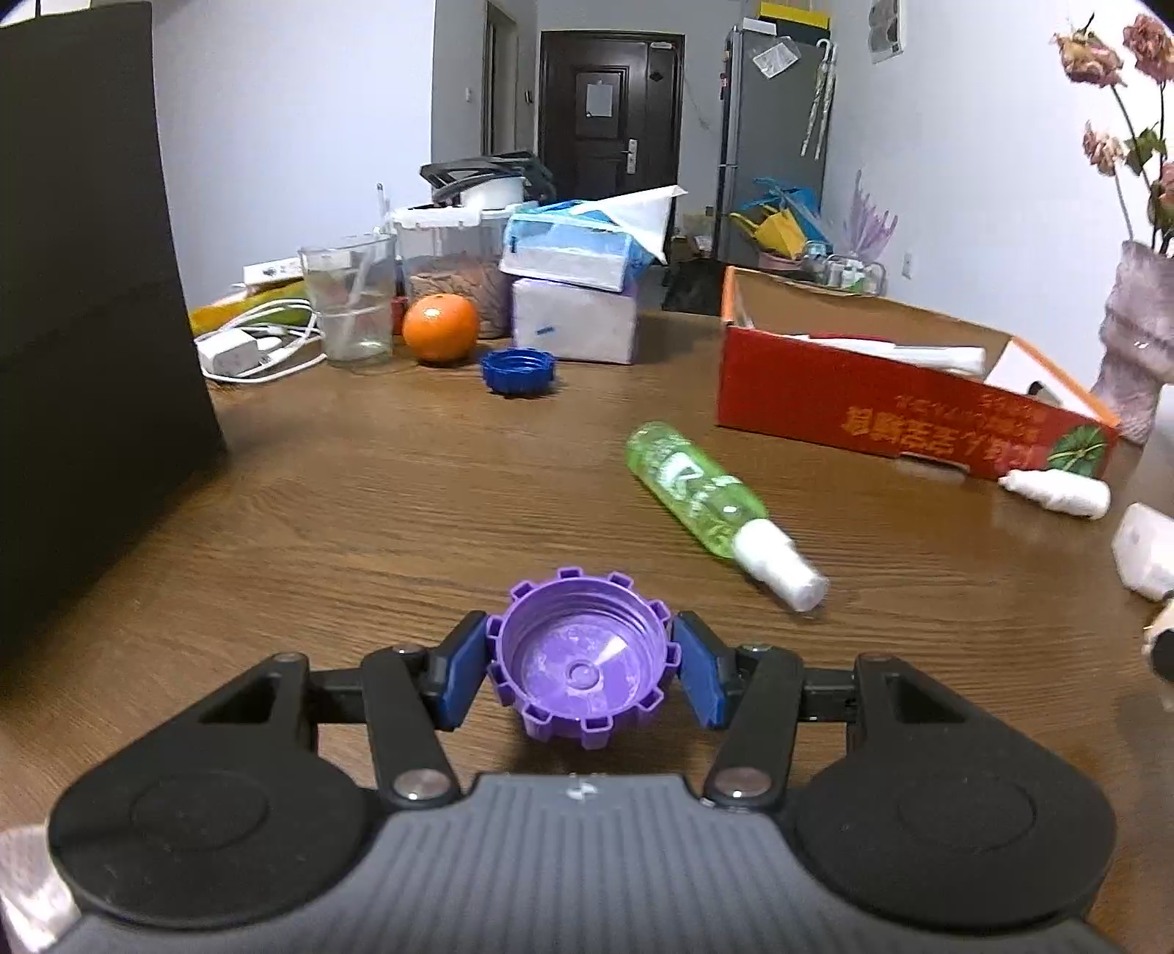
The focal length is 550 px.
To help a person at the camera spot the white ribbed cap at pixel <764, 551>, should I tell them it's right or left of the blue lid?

Right

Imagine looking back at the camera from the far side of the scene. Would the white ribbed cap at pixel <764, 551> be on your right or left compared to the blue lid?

Left

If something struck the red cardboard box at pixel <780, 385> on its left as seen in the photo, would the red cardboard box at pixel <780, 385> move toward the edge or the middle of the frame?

The edge

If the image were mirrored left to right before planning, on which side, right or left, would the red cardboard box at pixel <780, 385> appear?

Left

